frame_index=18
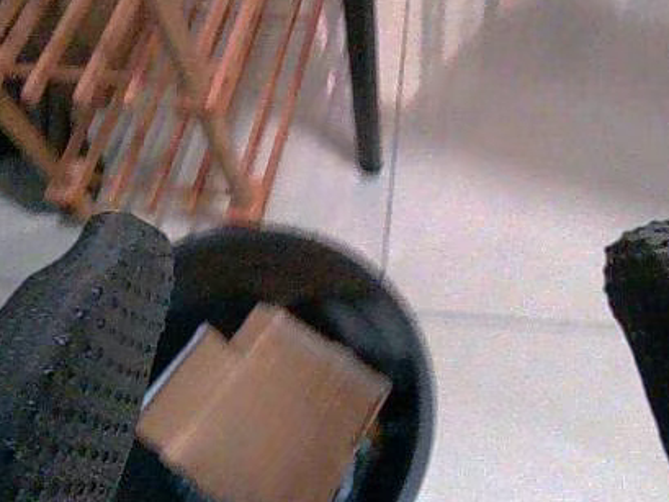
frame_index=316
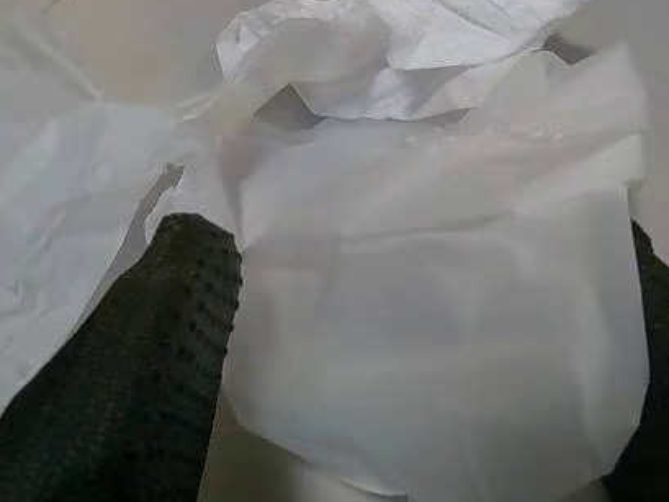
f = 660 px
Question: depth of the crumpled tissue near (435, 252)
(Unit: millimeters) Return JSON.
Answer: {"estimate_mm": 92}

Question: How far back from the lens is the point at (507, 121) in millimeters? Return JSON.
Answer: {"estimate_mm": 109}

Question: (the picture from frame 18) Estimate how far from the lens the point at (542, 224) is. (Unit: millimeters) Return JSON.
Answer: {"estimate_mm": 717}

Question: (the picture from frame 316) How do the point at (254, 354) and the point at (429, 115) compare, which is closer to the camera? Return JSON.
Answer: {"estimate": "point at (254, 354)"}

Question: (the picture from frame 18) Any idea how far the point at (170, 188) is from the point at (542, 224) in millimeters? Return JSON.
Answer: {"estimate_mm": 413}

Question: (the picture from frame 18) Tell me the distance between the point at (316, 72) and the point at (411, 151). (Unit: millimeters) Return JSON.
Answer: {"estimate_mm": 176}

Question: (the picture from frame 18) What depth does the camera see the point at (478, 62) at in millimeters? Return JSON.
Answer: {"estimate_mm": 829}

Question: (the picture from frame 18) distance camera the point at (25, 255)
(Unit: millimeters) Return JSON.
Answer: {"estimate_mm": 753}

